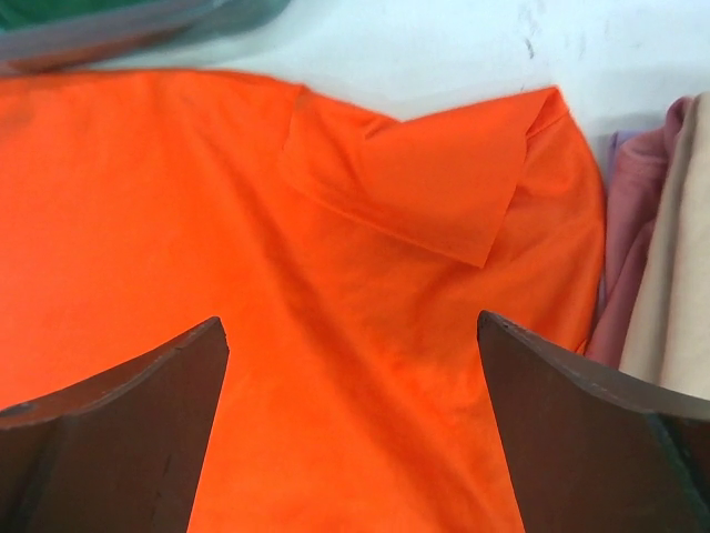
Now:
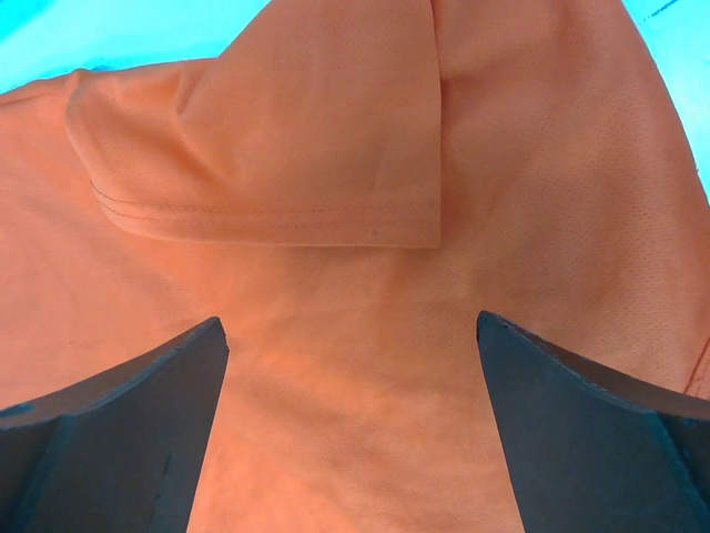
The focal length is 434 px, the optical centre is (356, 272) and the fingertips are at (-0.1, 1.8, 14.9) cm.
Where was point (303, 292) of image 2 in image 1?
[376, 271]
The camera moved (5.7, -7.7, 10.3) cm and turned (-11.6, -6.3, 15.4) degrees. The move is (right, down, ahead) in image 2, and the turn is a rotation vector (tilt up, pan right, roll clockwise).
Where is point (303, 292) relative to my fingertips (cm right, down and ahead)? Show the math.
Same point in image 1: (376, 271)
Lens distortion: small
Corrected for the turn = (376, 271) rotated by (11.6, 6.3, -15.4) degrees = (412, 170)
Shift in y = 170 - 292 = -122 px
Pixels from centre = 170 - 272 = -102 px
Depth = (focal length · move down - pixels from centre · move ahead) / shift = (434 · (-7.7) - (-102) · 10.3) / (-122) = (-3341.8 - (-1050.6)) / (-122) = -2291.2 / (-122) = 18.8 cm
Right of the camera = (x - centre x) · depth / focal length = (303 - 356) · 18.8 / 434 = -2.3 cm
Down from the camera = (y - centre y) · depth / focal length = (292 - 272) · 18.8 / 434 = 0.9 cm
From the fingertips = (right, down, depth) - fingertips = (-2.3, 0.9, 18.8) - (-0.1, 1.8, 14.9) = (-2.2, -0.9, 3.9) cm
Between the fingers? no
